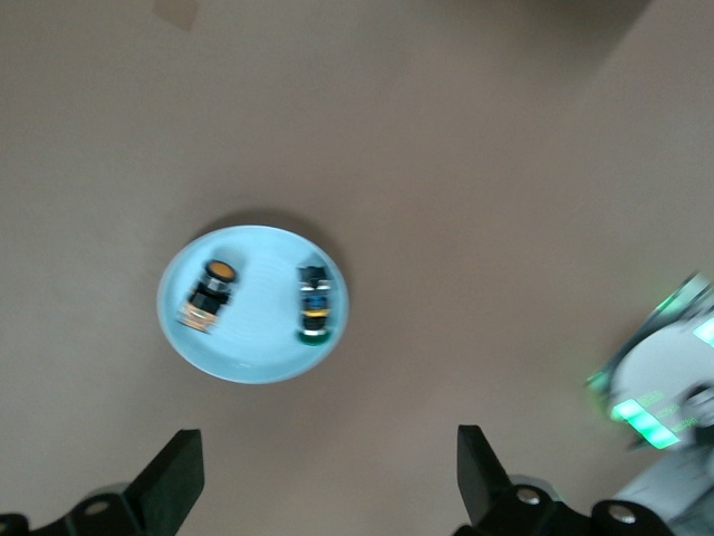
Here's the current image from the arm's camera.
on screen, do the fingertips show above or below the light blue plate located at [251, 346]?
In the image, the fingertips are below the light blue plate located at [251, 346].
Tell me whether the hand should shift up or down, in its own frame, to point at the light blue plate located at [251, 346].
In the gripper's own frame, the vertical direction toward the light blue plate located at [251, 346] is down.
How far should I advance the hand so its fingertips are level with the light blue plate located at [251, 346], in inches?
About 12.3 inches along the axis.
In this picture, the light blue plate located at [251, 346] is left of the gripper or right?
It's left for the light blue plate located at [251, 346].
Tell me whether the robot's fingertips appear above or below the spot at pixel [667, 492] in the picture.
The robot's fingertips appear above the spot at pixel [667, 492] in the picture.
